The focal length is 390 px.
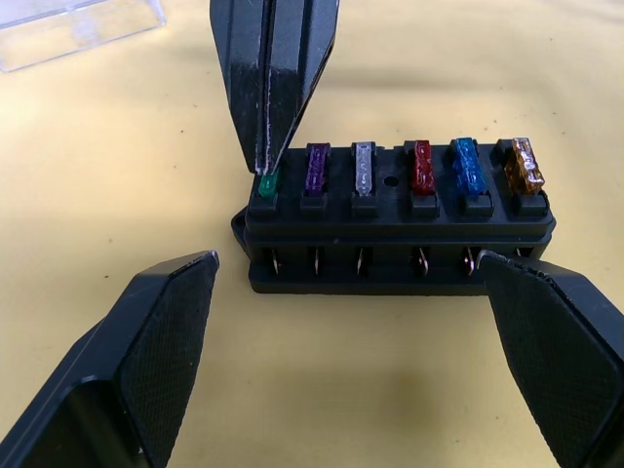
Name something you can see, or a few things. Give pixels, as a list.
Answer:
- clear cover (67, 24)

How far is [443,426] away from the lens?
0.10 meters

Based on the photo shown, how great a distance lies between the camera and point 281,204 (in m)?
0.12

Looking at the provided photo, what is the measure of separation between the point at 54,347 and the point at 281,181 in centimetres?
9.2

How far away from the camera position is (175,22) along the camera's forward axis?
0.24 meters

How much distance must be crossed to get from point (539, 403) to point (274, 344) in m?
0.07

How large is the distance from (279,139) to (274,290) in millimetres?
50

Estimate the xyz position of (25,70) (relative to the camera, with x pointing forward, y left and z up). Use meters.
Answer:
(0.222, 0.167, 0.093)

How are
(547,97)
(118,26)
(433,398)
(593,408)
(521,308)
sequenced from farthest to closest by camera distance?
(118,26), (547,97), (433,398), (521,308), (593,408)

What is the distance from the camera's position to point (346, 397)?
111 mm

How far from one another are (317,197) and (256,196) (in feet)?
0.06

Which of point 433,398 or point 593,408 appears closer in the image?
point 593,408

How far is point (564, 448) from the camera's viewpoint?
0.221 ft

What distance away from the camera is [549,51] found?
204 mm

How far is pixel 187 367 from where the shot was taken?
0.08 metres

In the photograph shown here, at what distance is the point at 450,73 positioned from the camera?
197 millimetres

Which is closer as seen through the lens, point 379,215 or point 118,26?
point 379,215

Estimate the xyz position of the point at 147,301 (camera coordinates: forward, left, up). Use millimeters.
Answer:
(68, 29, -13)
